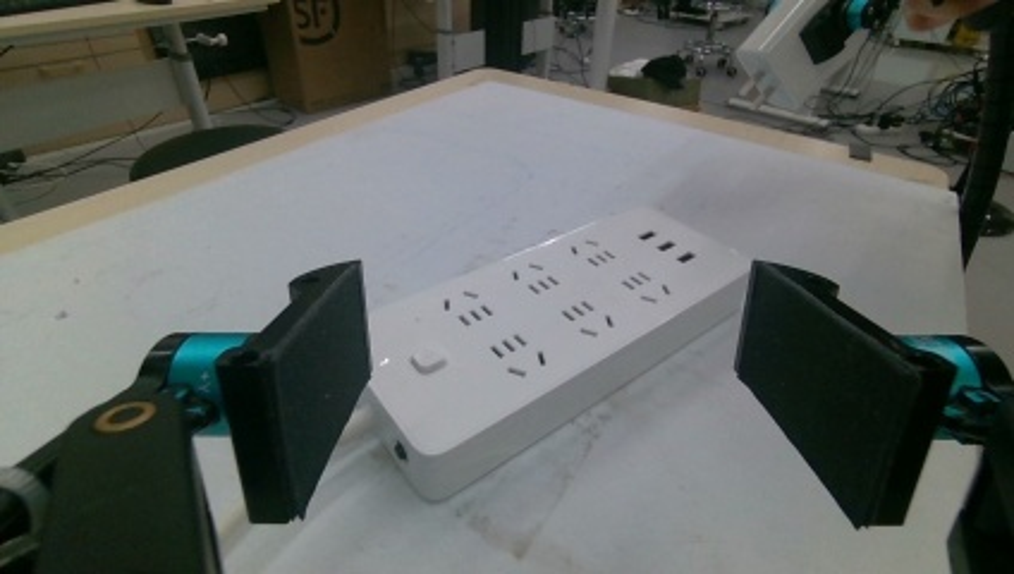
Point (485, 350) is 0.030 metres above the table.
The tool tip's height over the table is 0.114 metres.
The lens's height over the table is 0.188 metres.
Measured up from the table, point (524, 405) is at 0.029 metres.
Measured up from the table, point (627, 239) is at 0.030 metres.
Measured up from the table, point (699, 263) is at 0.030 metres.
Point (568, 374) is 0.029 metres above the table.
